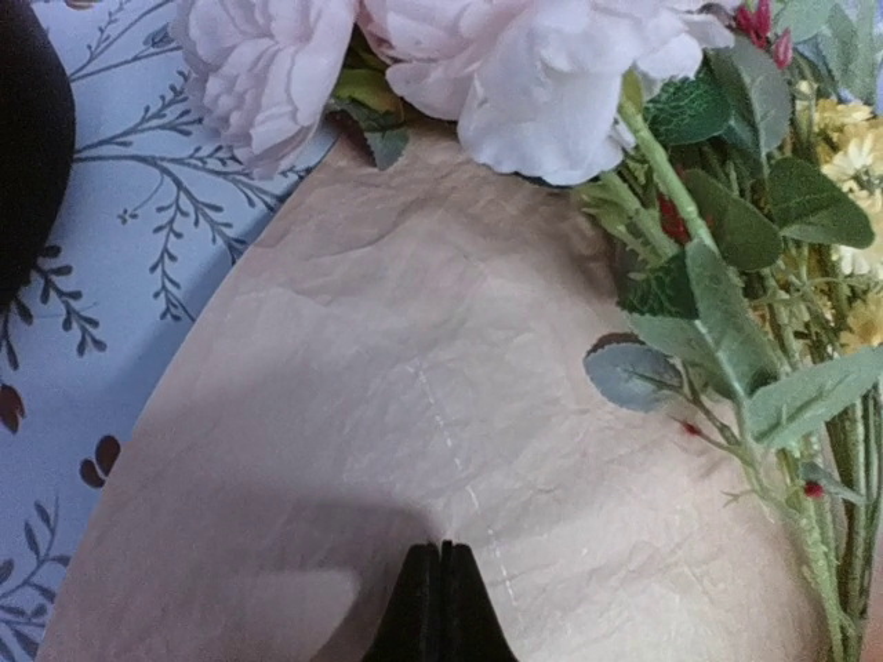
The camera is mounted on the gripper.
Prompt: Which side should I shove the green leaf at (810, 210) from, right or left, so it slides out of the frame across the closer side edge?
Response: left

Prompt: If the gripper shifted slightly left, as seen from its camera, would its distance to the green leaf at (810, 210) become smaller or larger?
Response: larger

